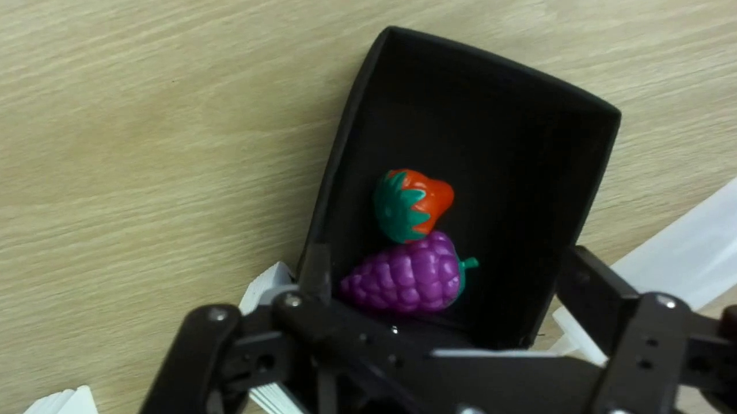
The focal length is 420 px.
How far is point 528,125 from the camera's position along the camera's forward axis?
0.914 ft

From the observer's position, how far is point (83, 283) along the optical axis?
0.912 ft

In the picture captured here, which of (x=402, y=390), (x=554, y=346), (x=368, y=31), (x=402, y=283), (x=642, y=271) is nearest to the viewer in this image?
(x=402, y=390)

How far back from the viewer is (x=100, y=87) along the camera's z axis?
25.4 cm

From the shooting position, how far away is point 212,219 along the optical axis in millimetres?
277

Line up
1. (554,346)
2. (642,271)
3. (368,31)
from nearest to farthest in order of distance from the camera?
1. (368,31)
2. (642,271)
3. (554,346)

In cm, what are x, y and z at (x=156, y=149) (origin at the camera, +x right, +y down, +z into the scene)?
(-13.2, -3.7, 26.4)

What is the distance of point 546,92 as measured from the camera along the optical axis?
221 mm

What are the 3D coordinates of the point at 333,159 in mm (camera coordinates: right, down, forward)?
(-18, -25, 214)

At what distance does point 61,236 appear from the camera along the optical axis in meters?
0.27

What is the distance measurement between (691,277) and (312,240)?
0.24 m

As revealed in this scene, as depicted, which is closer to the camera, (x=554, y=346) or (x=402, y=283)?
(x=402, y=283)

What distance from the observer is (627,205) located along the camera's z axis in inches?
11.84

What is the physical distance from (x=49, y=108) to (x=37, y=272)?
0.348 feet

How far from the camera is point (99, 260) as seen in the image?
0.28 metres

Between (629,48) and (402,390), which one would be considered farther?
(629,48)

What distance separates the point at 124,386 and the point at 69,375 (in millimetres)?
36

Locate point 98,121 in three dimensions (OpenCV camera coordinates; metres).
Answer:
(-0.165, -0.054, 0.258)

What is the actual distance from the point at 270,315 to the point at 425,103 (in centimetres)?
19.6

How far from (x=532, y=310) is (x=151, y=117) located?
25.8 centimetres

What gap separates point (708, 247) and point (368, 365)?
0.29m

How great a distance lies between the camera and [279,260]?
0.29 m

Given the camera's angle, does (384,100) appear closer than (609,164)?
Yes
